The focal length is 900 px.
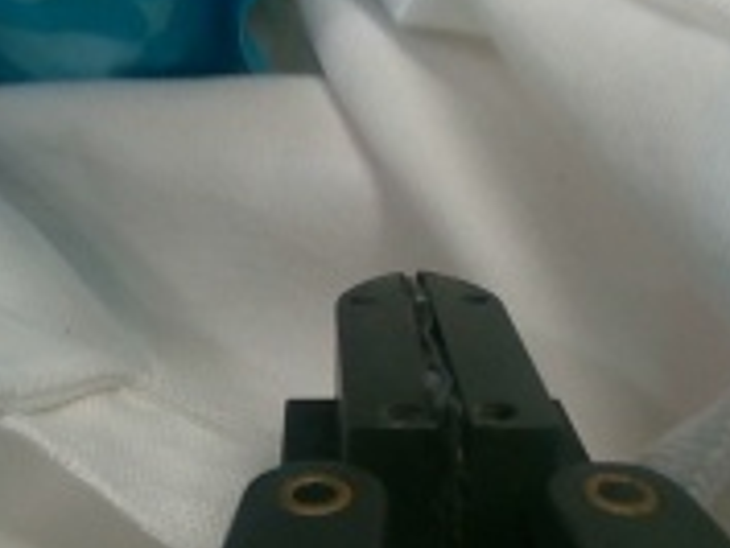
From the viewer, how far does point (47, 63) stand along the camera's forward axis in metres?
0.162

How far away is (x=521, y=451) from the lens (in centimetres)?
7.8

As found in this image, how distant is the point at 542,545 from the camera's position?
0.072 meters

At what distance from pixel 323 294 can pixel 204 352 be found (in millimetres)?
25

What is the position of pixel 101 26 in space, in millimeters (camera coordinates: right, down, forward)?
(-45, -42, 154)

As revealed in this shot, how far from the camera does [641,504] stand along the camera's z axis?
7.0 cm

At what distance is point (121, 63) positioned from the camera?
16.1 centimetres

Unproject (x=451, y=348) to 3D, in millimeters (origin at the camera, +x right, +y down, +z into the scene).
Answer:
(9, 8, 92)

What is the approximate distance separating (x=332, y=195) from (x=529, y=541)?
3.93 inches

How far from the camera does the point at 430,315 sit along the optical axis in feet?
0.350

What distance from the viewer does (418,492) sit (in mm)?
80

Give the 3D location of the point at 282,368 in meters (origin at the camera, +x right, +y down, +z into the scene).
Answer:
(-0.015, 0.018, 0.167)

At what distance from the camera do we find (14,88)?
6.58 inches

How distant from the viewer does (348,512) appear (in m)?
0.070
